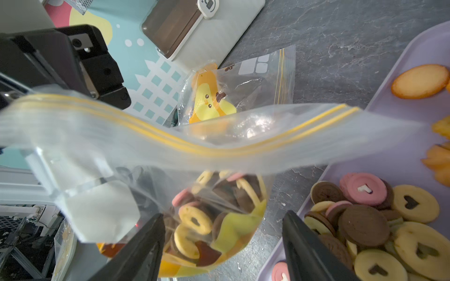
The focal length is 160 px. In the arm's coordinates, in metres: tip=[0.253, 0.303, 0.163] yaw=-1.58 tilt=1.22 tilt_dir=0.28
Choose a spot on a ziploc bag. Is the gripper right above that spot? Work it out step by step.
Ziploc bag: at (255, 83)
Where the gripper would land: (299, 246)
Error right in the picture ≈ 0.008 m (measured parallel to the ground, though from here the point appears left of the landing spot)
Error up in the picture ≈ 0.221 m
Picture right, in the arm's axes = (cos(yaw), sin(yaw)) = (cos(-1.58), sin(-1.58)) = (-0.009, -1.000)
Picture up, in the arm's axes = (-sin(yaw), cos(yaw)) = (1.000, -0.009)
Move = error right × picture right + error up × picture up = 0.008 × (-0.009, -1.000) + 0.221 × (1.000, -0.009) = (0.221, -0.010) m
New position = tip + move = (0.253, 0.303) + (0.221, -0.010) = (0.474, 0.293) m
Distance to move = √(0.221² + (-0.010)²) = 0.221 m
Lined up (within 0.02 m)? 0.221 ≥ 0.02, so no
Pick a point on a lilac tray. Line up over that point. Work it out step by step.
Lilac tray: at (396, 165)
Where the gripper would land: (299, 246)
Error right in the picture ≈ 0.118 m
Error up in the picture ≈ 0.061 m
Picture right, in the arm's axes = (cos(yaw), sin(yaw)) = (cos(-1.58), sin(-1.58)) = (-0.009, -1.000)
Picture up, in the arm's axes = (-sin(yaw), cos(yaw)) = (1.000, -0.009)
Move = error right × picture right + error up × picture up = 0.118 × (-0.009, -1.000) + 0.061 × (1.000, -0.009) = (0.060, -0.119) m
New position = tip + move = (0.253, 0.303) + (0.060, -0.119) = (0.313, 0.184) m
Distance to move = √(0.060² + (-0.119)²) = 0.133 m
Lined up to begin with (within 0.02 m)? 0.133 ≥ 0.02, so no
